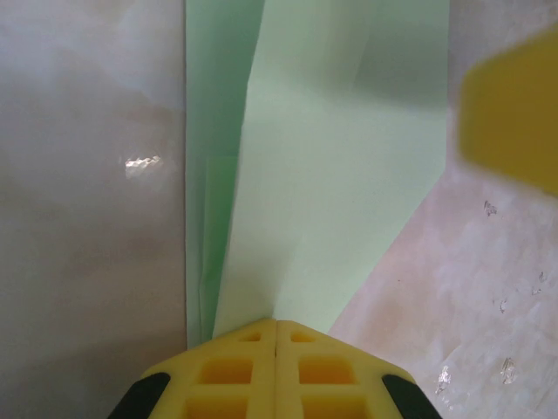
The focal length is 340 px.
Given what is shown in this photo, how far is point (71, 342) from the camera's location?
0.226 ft

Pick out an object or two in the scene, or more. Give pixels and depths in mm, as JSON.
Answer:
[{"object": "green sheet", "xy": [331, 175], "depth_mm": 101}]

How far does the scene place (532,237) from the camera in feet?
0.593

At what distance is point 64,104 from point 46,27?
13 mm

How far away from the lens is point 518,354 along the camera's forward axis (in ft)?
0.623

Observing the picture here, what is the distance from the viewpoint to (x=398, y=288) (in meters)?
0.124

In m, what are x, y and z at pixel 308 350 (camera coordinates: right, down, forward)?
(0.007, 0.029, 0.073)

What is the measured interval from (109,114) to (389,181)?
0.086 meters

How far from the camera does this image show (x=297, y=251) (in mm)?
97

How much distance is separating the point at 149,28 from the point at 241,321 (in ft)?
0.232

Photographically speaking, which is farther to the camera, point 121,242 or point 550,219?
point 550,219

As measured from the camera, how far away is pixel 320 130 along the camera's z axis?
0.097 meters

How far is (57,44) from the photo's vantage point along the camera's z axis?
0.062 meters

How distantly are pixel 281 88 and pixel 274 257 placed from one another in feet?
0.146

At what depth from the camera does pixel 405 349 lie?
0.131m

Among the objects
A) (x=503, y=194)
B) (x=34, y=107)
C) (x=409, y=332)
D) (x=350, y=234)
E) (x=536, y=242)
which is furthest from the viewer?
(x=536, y=242)

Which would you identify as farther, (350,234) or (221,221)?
(350,234)

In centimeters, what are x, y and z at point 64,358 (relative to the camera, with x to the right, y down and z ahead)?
(-4.2, 2.9, 6.9)
